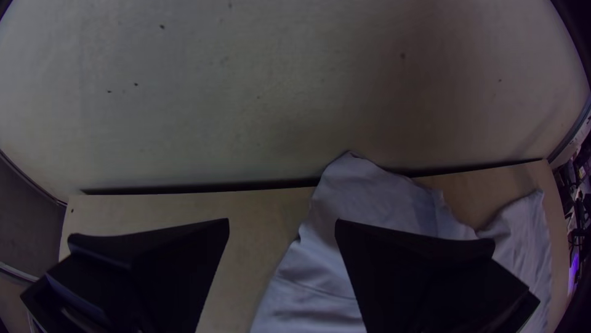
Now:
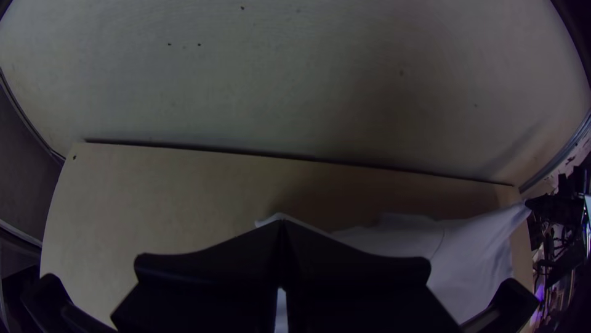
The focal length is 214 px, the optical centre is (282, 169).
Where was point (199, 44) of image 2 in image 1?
[135, 83]
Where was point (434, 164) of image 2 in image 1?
[461, 158]
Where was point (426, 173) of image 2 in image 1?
[453, 169]
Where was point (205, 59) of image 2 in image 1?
[148, 98]
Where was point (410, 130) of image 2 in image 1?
[428, 126]
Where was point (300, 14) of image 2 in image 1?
[233, 8]
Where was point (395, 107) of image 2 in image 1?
[404, 102]
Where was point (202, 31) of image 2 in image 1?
[132, 67]
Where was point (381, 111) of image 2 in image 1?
[386, 110]
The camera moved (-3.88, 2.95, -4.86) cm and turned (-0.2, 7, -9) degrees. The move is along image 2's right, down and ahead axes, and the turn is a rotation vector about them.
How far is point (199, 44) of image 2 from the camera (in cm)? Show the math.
Match in image 1: (135, 83)
Lens distortion: too large to triangulate
Estimated depth ≈ 15.8 cm
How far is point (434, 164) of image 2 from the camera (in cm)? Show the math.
Match in image 1: (461, 158)
Lens distortion: too large to triangulate
Estimated depth ≈ 30.6 cm
